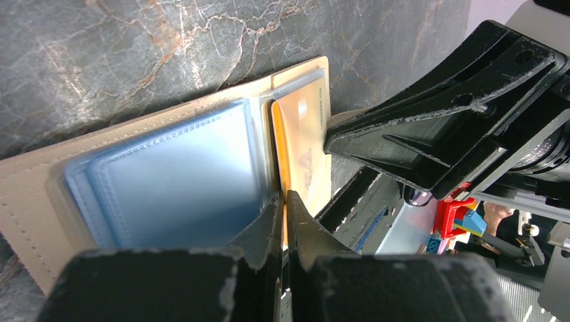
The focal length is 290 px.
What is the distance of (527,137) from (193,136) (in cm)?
18.1

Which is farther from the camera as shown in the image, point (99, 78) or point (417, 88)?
point (417, 88)

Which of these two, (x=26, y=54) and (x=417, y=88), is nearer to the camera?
(x=26, y=54)

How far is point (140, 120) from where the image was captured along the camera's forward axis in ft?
0.303

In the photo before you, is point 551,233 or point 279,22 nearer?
point 279,22

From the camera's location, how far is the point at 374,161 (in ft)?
0.617

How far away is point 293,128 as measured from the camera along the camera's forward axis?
15.1cm

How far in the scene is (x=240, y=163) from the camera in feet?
0.411

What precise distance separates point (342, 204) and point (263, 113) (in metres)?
0.164

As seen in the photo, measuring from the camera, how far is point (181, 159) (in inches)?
4.05

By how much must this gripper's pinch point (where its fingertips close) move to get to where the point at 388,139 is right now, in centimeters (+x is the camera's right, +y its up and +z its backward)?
(6.2, 3.2, -2.8)

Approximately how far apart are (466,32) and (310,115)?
567mm

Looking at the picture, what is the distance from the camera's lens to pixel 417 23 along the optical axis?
30.3 cm

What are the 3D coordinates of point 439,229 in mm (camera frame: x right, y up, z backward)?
(413, -186, -798)

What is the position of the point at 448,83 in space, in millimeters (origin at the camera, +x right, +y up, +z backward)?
(94, 47, -173)

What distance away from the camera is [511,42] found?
16.2cm

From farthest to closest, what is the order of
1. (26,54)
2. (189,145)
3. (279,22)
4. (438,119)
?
(438,119) → (279,22) → (189,145) → (26,54)

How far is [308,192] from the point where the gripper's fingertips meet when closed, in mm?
32

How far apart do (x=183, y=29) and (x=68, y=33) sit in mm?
34

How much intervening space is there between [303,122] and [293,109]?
0.039 ft

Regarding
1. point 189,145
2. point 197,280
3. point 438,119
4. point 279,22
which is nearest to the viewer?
point 197,280

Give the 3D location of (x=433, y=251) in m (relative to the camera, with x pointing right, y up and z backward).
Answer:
(0.386, -0.240, -0.780)

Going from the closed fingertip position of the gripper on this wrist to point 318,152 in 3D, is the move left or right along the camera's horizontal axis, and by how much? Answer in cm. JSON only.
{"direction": "right", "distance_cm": 2.0}

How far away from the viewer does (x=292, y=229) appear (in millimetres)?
97

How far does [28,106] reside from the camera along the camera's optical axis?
0.234 ft

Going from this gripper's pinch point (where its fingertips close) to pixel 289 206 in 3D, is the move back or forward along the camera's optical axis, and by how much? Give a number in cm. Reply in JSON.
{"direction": "back", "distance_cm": 2.8}
